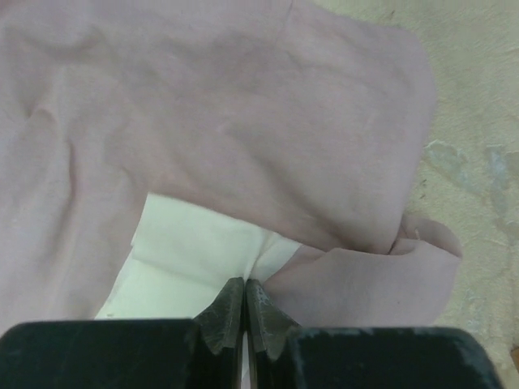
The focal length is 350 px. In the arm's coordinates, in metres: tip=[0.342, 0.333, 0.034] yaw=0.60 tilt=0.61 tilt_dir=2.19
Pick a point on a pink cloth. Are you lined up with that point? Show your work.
Pink cloth: pixel (245, 107)
Spot straight below the gripper: (245, 269)
Error right in the image: about 0.000 m
Error up in the image: about 0.075 m
Image right, in the arm's axes = (cos(yaw), sin(yaw)) = (cos(0.60), sin(0.60)) = (0.825, 0.565)
Image up, in the arm's axes = (-sin(yaw), cos(yaw)) = (-0.565, 0.825)
Move = error right * image right + error up * image up = 0.000 * (0.825, 0.565) + 0.075 * (-0.565, 0.825) = (-0.042, 0.062) m
New position = tip + move = (0.342, 0.333) + (-0.042, 0.062) = (0.300, 0.395) m
Distance to move = sqrt((-0.042)^2 + 0.062^2) = 0.075 m
Lined up (within 0.02 m)? 0.075 >= 0.02, so no
